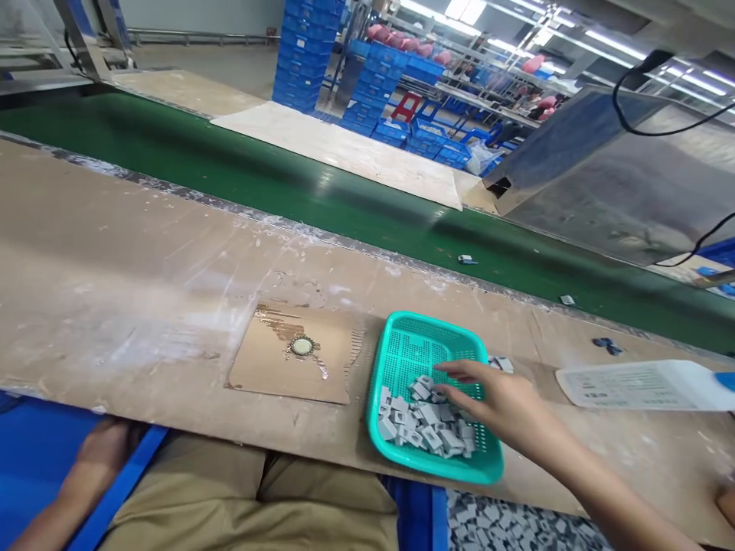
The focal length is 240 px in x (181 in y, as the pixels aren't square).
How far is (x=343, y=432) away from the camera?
277 millimetres

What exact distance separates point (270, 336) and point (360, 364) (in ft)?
0.44

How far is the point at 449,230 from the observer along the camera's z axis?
2.298 ft

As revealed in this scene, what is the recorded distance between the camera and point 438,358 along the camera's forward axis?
0.40 m

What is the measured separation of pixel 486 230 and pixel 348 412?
28.73 inches

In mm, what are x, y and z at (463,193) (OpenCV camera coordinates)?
(329, -386, 946)

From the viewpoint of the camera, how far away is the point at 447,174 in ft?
3.40

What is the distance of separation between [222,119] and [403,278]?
79.1 cm

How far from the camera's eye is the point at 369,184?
709mm

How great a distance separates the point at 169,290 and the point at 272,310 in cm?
14.5

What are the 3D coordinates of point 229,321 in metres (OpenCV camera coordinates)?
(-0.186, 0.083, 0.299)

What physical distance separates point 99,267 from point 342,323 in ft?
1.14

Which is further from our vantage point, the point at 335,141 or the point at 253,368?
the point at 335,141

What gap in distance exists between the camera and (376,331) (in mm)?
377

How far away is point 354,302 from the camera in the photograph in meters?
0.41

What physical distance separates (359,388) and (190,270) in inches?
12.77

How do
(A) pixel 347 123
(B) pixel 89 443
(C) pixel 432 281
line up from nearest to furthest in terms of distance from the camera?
1. (B) pixel 89 443
2. (C) pixel 432 281
3. (A) pixel 347 123

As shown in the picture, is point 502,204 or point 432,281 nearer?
point 432,281

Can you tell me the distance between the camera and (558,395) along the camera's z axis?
46.5cm

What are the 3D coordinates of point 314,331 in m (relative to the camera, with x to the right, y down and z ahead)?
(-0.076, 0.105, 0.332)

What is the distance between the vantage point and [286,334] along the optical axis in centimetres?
31.2

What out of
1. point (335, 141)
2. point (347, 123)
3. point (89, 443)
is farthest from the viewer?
point (347, 123)

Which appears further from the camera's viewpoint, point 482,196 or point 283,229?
point 482,196
